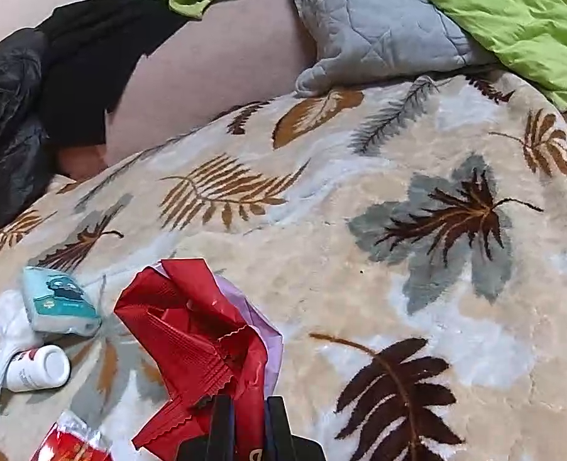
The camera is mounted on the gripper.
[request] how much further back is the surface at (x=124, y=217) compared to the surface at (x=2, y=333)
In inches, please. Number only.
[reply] 6.1
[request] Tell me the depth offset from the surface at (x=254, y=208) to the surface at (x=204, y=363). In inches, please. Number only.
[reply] -8.5
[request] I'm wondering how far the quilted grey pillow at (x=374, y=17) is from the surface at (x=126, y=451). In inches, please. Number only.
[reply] 21.3
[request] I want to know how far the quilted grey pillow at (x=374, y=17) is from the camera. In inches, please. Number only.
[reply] 17.9
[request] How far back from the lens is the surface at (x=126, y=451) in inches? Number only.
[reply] 6.7
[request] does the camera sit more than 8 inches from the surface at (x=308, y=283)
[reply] yes
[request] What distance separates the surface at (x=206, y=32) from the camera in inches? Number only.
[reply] 22.6
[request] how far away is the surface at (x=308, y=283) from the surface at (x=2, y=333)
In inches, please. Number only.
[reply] 9.2
